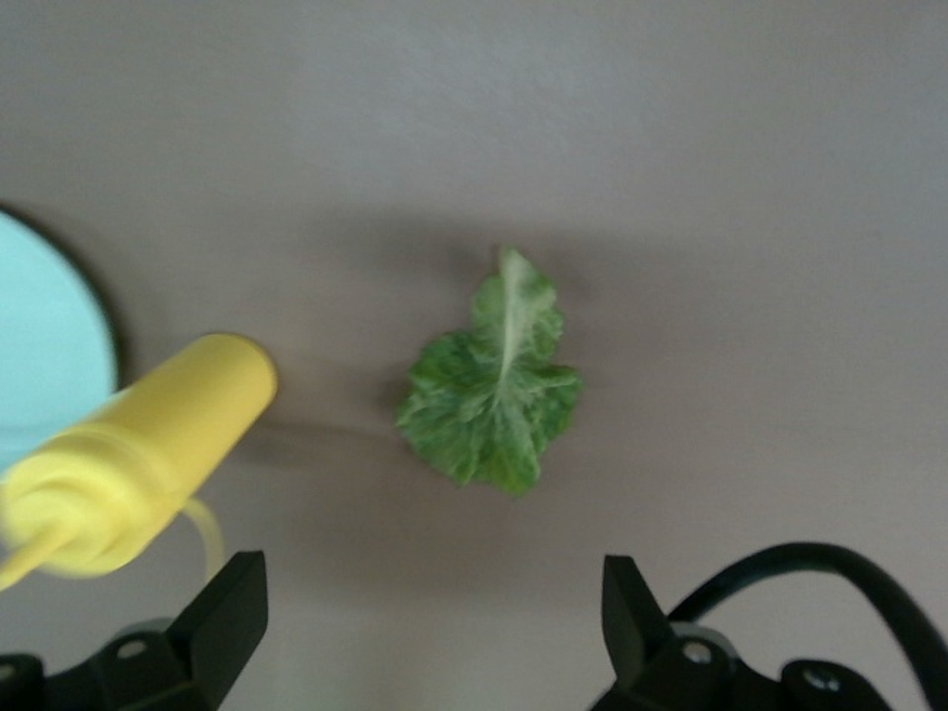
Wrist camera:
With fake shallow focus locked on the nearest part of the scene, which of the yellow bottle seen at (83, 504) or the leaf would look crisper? The yellow bottle
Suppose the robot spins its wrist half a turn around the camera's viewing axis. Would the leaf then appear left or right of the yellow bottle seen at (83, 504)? Left
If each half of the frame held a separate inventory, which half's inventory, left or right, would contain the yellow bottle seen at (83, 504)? Left
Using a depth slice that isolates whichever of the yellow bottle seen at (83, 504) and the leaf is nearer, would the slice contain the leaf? No
